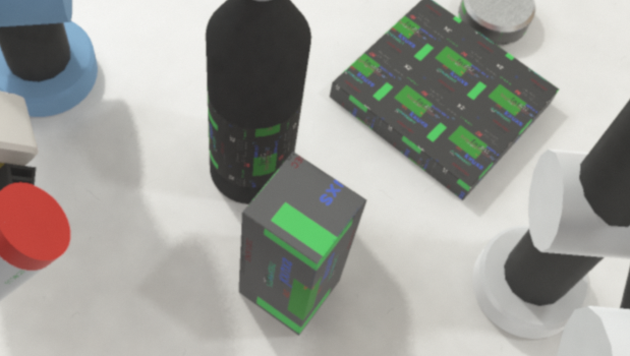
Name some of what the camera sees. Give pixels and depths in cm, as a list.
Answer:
- can [498,8]: 98.5 cm
- box [443,96]: 92.6 cm

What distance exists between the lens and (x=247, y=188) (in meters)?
0.85

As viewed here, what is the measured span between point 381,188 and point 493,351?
200 millimetres

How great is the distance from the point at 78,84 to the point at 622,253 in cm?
55.9

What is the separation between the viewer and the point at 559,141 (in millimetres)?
950

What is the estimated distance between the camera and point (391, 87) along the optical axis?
3.034ft

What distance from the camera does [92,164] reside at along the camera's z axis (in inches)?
34.76

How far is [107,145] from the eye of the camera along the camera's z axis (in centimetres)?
89.4

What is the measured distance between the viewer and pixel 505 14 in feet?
3.22

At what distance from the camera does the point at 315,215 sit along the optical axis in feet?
2.21

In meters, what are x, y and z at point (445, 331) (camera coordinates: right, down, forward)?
(0.127, 0.150, 0.837)

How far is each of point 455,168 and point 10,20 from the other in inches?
18.28

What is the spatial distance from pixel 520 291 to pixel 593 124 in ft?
0.84

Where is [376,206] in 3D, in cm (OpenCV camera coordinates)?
(6.4, 3.0, 89.2)

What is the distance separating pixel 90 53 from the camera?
35.62 inches
